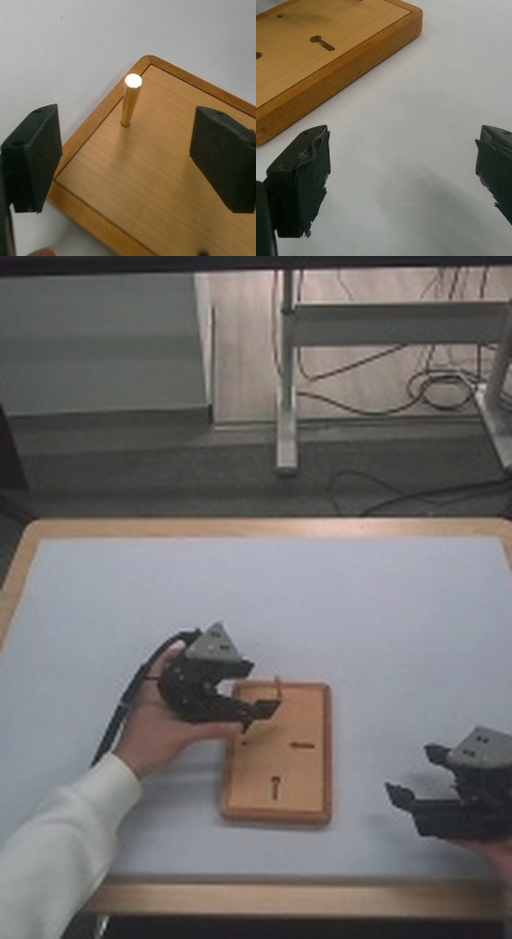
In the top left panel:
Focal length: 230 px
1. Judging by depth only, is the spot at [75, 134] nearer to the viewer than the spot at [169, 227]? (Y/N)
N.
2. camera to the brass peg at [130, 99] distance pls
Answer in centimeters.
11.3
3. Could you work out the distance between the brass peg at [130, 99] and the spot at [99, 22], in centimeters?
14.6
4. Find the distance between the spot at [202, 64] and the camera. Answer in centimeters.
21.3
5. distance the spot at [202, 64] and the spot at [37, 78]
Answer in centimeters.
14.3
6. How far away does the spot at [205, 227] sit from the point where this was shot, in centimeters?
11.4
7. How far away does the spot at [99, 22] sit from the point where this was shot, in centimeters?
22.4
